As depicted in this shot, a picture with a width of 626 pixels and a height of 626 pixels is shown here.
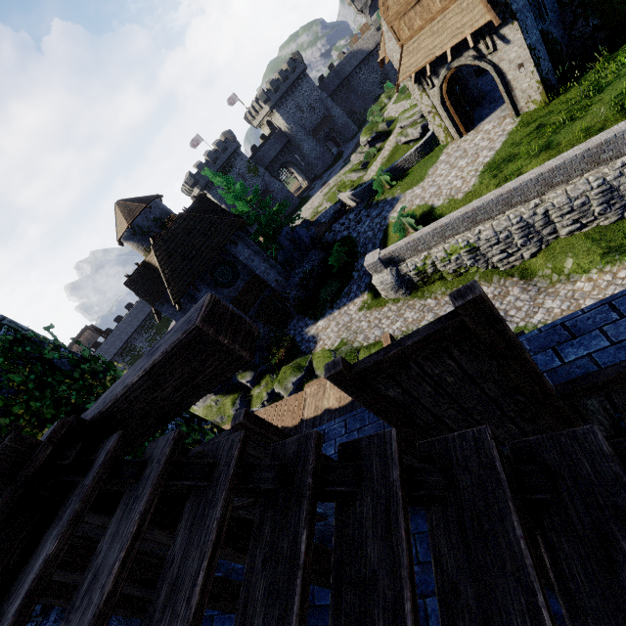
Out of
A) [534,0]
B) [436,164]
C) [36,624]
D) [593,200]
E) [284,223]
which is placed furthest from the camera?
[284,223]

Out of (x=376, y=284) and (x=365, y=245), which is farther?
(x=365, y=245)

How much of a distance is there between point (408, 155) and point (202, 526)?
81.4ft

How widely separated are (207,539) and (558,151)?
17508 mm

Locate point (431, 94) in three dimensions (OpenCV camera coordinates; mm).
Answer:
(6846, -12594, 18031)

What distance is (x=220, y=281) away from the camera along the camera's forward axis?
71.6 feet

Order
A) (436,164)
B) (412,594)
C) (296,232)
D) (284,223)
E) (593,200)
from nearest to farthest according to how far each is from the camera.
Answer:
1. (412,594)
2. (593,200)
3. (436,164)
4. (296,232)
5. (284,223)

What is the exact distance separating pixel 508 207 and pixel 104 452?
54.4ft

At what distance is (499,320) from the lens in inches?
69.0

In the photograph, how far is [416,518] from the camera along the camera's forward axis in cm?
379

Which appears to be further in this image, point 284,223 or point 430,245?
point 284,223

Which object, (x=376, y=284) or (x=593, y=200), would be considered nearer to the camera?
(x=593, y=200)

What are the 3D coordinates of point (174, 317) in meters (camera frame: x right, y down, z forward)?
(-13.95, 0.44, 31.55)

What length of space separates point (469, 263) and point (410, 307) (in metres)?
3.78

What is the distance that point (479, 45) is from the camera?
1461 centimetres

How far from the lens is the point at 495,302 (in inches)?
592

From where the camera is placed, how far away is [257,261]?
72.6 ft

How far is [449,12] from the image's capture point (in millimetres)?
14164

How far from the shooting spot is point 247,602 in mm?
1212

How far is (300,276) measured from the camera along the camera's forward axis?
77.2 feet

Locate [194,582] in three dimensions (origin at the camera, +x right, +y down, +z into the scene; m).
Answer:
(-0.46, 1.03, 1.20)

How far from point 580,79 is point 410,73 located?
7764mm

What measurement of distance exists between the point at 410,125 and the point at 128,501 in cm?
3341
